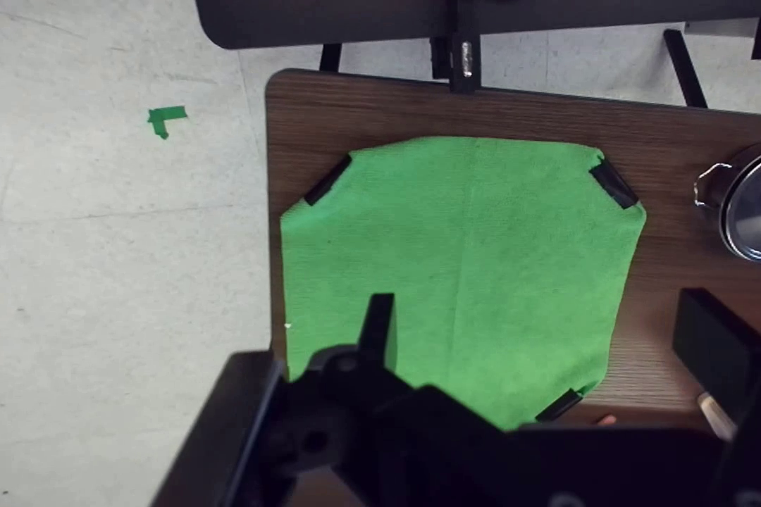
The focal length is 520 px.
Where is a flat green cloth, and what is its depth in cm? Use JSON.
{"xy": [462, 268], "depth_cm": 45.6}
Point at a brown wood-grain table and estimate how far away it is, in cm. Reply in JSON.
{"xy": [669, 141], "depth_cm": 42.2}
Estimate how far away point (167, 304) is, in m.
1.30
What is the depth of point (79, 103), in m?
1.08
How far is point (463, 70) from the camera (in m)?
0.33
